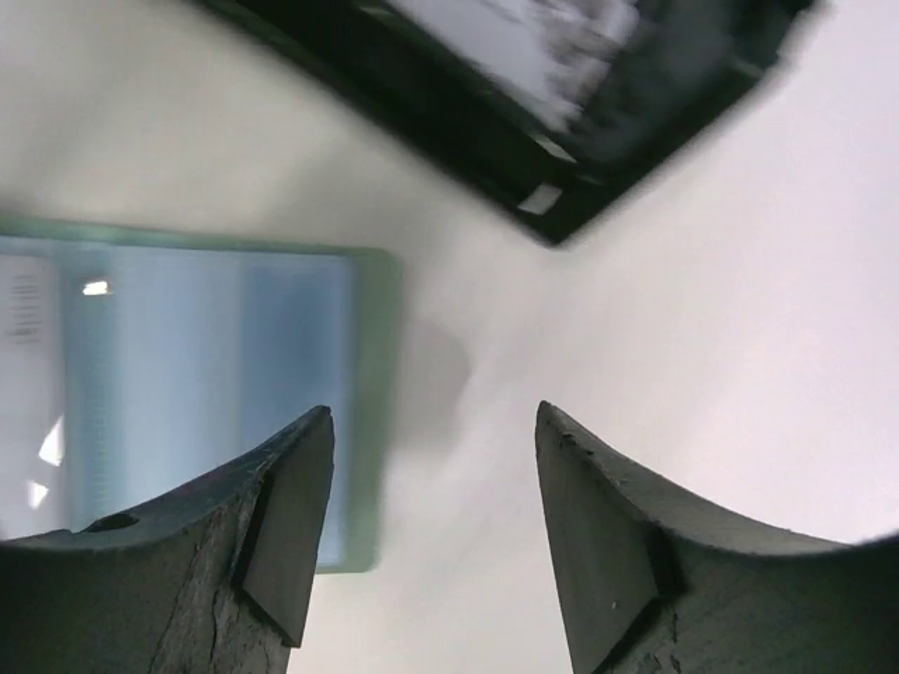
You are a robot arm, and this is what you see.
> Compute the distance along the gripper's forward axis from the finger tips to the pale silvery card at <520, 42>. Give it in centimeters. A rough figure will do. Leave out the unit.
9
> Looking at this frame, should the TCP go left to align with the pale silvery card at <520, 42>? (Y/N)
N
